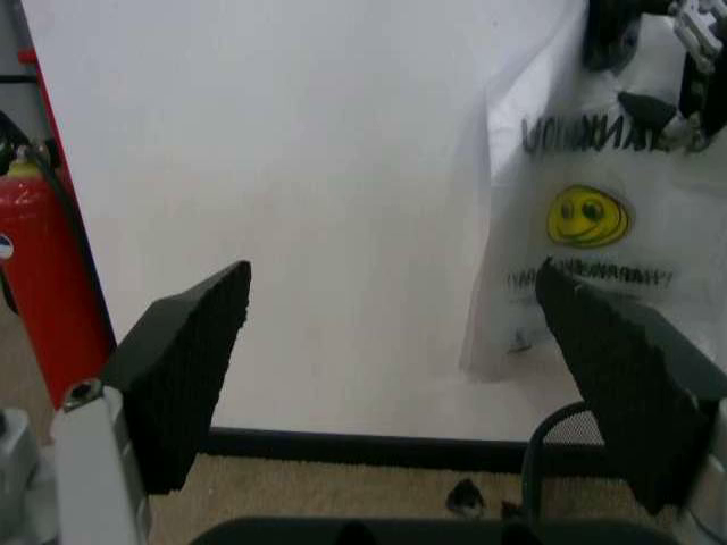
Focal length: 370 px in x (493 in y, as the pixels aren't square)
front-most of the red fire extinguisher @ x=47, y=285, the white smiley bag @ x=579, y=217 - the white smiley bag
the point at x=181, y=246 camera depth - 608 mm
lens-to-point at x=465, y=200 distance - 532 mm
